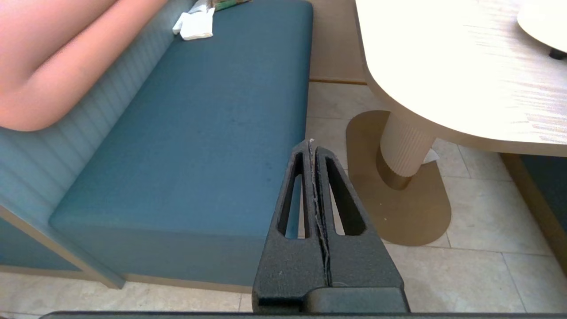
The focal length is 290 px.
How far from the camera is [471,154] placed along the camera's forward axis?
1.397 metres

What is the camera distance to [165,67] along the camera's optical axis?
97.9cm

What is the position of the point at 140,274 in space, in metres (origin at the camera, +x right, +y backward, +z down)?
(-0.430, -0.869, 0.335)

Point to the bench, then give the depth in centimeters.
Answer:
[212, 133], 76.2 centimeters

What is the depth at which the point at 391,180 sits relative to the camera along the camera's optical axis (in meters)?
1.205

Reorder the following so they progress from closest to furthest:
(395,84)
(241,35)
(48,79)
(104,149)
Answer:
(395,84) < (48,79) < (104,149) < (241,35)

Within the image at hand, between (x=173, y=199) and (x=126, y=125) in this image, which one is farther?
(x=126, y=125)

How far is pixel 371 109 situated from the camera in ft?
5.158

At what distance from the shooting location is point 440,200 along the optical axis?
121.3 cm

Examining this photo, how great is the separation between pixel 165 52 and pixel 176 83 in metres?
0.219

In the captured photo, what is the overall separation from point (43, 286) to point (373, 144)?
1.394m

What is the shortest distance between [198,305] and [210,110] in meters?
0.608

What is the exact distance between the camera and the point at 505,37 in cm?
50.0

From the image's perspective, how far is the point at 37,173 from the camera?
0.578m

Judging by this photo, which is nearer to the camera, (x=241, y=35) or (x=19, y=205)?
(x=19, y=205)

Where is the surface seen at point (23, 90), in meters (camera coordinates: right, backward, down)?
(-0.449, -0.501, -0.125)

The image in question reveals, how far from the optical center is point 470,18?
0.546 metres

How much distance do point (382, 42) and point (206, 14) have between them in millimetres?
986
